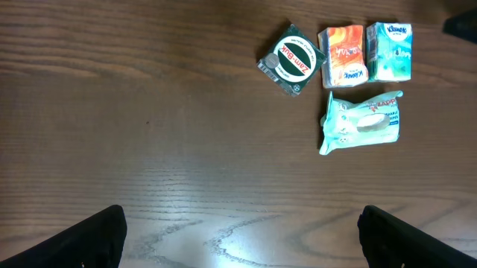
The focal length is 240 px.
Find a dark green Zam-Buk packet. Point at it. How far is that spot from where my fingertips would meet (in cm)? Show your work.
Where the fingertips would meet: at (237, 219), depth ≈ 9.5 cm
Dark green Zam-Buk packet: at (294, 59), depth ≈ 29.7 cm
Forward = object depth - fingertip depth = 29.7 - 9.5 = 20.2 cm
Right of the fingertips ≈ 6.7 cm
Down from the fingertips ≈ -12.5 cm
Straight-line distance = √(forward² + right² + down²) = √(20.2² + 6.7² + (-12.5)²) = 24.7 cm
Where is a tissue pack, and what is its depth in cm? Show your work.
Location: (388, 36)
Edges: (389, 23), (389, 81)
Size in pixels = 81 - 23 = 58 px
Actual size ≈ 7.4 cm
Distance = focal length × actual size / size in pixels = 240 × 7.4 / 58 = 30.6 cm
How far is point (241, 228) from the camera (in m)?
0.325
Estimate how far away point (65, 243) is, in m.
0.068
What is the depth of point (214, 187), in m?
0.316
